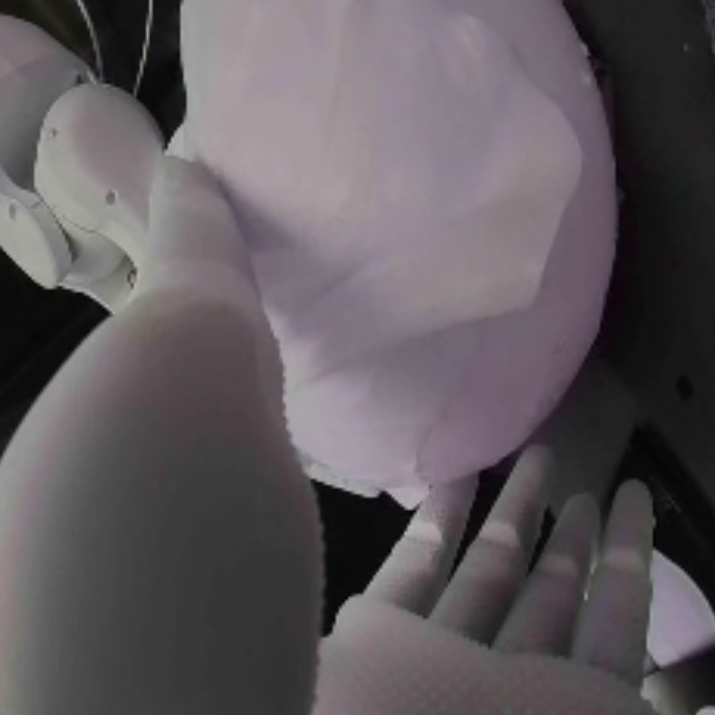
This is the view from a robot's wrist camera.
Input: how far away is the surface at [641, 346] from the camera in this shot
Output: It's 152 millimeters away.
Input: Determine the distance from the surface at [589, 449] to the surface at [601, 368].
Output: Roughly 49 millimeters.
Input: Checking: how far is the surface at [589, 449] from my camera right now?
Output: It's about 213 millimeters away.
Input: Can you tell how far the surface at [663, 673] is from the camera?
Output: The camera is 179 millimeters from the surface at [663, 673].
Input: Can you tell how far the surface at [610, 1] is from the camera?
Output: Estimated at 104 millimeters.
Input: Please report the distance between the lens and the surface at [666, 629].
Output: Its depth is about 172 millimeters.
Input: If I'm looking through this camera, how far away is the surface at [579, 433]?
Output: Roughly 217 millimeters.
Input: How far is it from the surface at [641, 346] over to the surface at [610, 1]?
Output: ~104 millimeters
